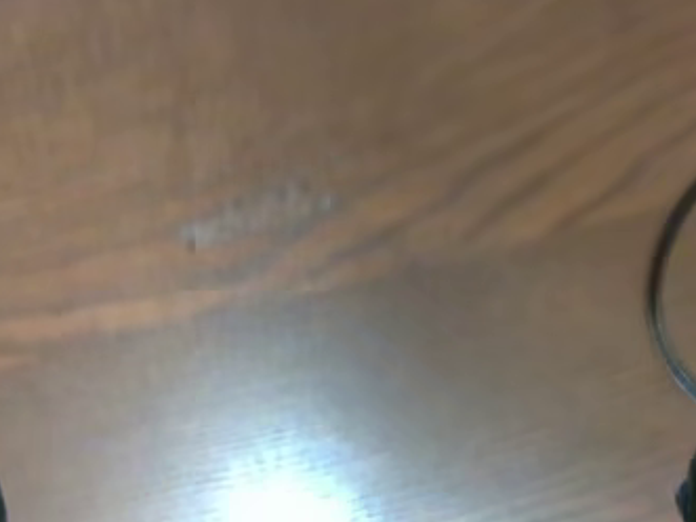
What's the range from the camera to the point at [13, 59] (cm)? approximately 35.4 cm
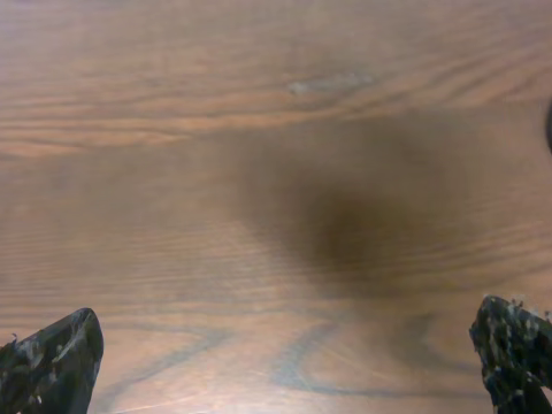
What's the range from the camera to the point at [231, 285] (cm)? approximately 30.1 cm
